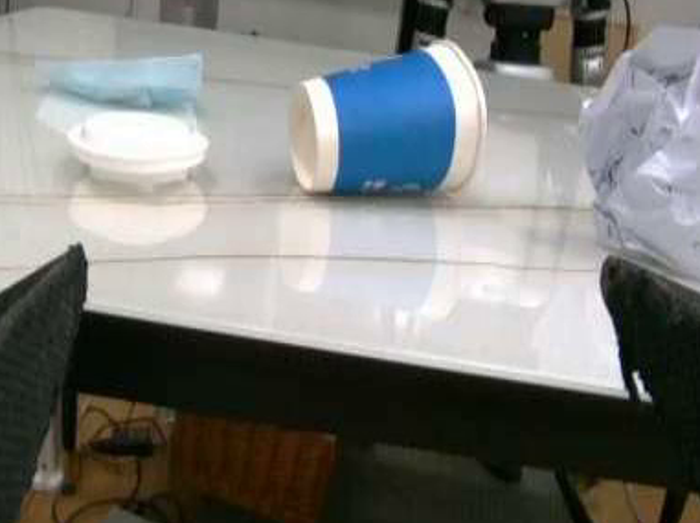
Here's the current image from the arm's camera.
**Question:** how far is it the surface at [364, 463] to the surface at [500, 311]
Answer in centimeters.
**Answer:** I get 102.3cm.

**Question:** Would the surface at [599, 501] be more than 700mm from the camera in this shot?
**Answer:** Yes

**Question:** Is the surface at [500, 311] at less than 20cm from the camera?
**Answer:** No

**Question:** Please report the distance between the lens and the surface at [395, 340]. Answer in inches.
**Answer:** About 11.1in from the camera.

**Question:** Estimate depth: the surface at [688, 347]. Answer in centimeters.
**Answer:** That's 10.1cm.

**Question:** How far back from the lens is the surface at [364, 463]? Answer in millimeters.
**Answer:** Approximately 1297mm.

